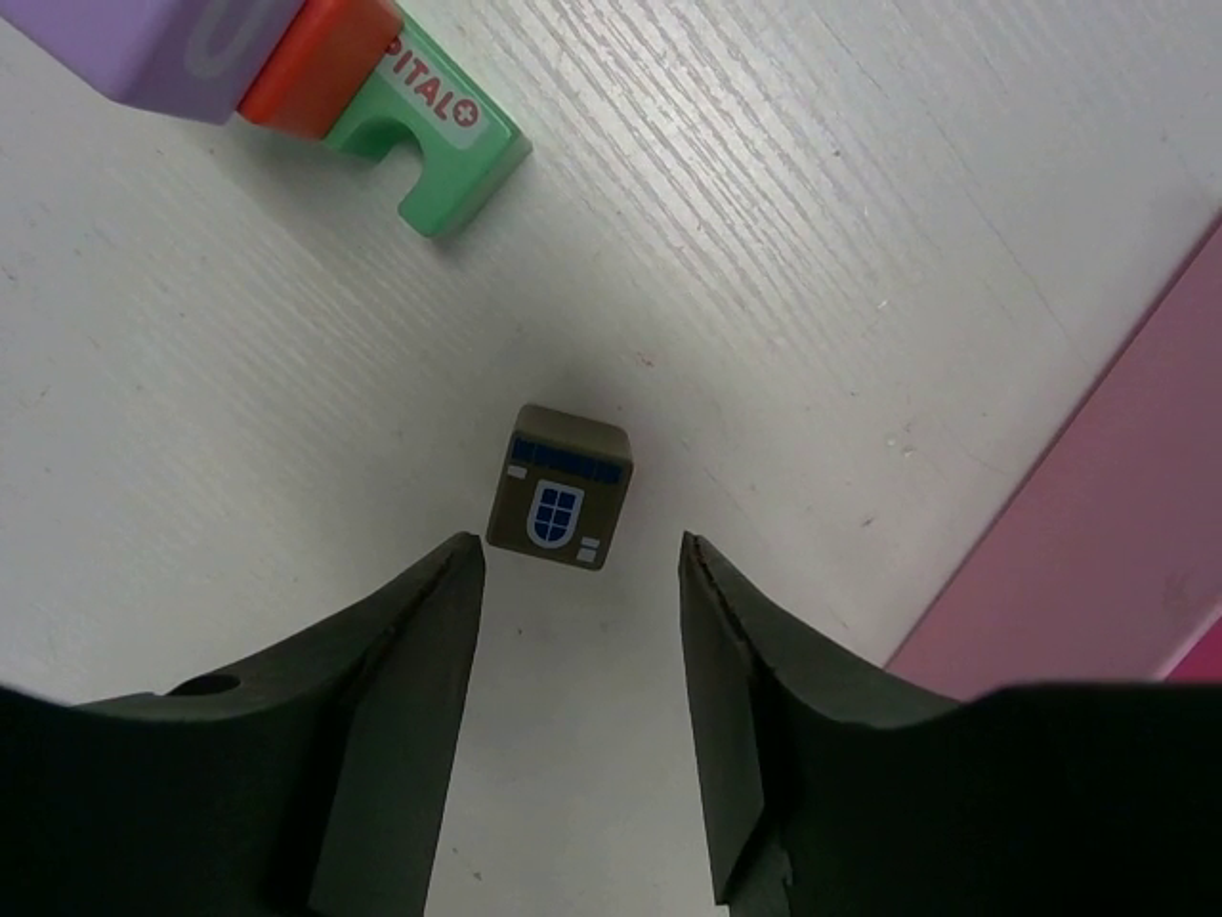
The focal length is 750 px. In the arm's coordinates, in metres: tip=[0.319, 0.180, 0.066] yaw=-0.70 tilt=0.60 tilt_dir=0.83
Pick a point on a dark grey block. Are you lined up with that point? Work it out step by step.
Dark grey block: pixel (560, 488)
Going straight down, the gripper lands at: (581, 507)
Error right in the image ≈ -0.005 m
Error up in the image ≈ 0.004 m
Image right, in the arm's axes = (cos(yaw), sin(yaw)) = (cos(-0.70), sin(-0.70)) = (0.765, -0.644)
Image up, in the arm's axes = (-sin(yaw), cos(yaw)) = (0.644, 0.765)
Move = error right * image right + error up * image up = -0.005 * (0.765, -0.644) + 0.004 * (0.644, 0.765) = (-0.001, 0.006) m
Target = tip + move = (0.319, 0.180) + (-0.001, 0.006) = (0.318, 0.186) m
Distance to move = sqrt((-0.001)^2 + 0.006^2) = 0.006 m
Lined up (within 0.02 m)? 0.006 < 0.02, so yes
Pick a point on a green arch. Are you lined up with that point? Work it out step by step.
Green arch: pixel (443, 169)
Going straight down, the gripper lands at: (581, 507)
Error right in the image ≈ -0.027 m
Error up in the image ≈ 0.074 m
Image right, in the arm's axes = (cos(yaw), sin(yaw)) = (cos(-0.70), sin(-0.70)) = (0.765, -0.644)
Image up, in the arm's axes = (-sin(yaw), cos(yaw)) = (0.644, 0.765)
Move = error right * image right + error up * image up = -0.027 * (0.765, -0.644) + 0.074 * (0.644, 0.765) = (0.027, 0.074) m
Target = tip + move = (0.319, 0.180) + (0.027, 0.074) = (0.346, 0.254) m
Distance to move = sqrt(0.027^2 + 0.074^2) = 0.079 m
Lined up (within 0.02 m)? 0.079 >= 0.02, so no
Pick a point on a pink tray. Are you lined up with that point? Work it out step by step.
Pink tray: pixel (1131, 520)
Going straight down, the gripper lands at: (581, 507)
Error right in the image ≈ 0.124 m
Error up in the image ≈ 0.001 m
Image right, in the arm's axes = (cos(yaw), sin(yaw)) = (cos(-0.70), sin(-0.70)) = (0.765, -0.644)
Image up, in the arm's axes = (-sin(yaw), cos(yaw)) = (0.644, 0.765)
Move = error right * image right + error up * image up = 0.124 * (0.765, -0.644) + 0.001 * (0.644, 0.765) = (0.096, -0.079) m
Target = tip + move = (0.319, 0.180) + (0.096, -0.079) = (0.415, 0.101) m
Distance to move = sqrt(0.096^2 + (-0.079)^2) = 0.124 m
Lined up (within 0.02 m)? 0.124 >= 0.02, so no
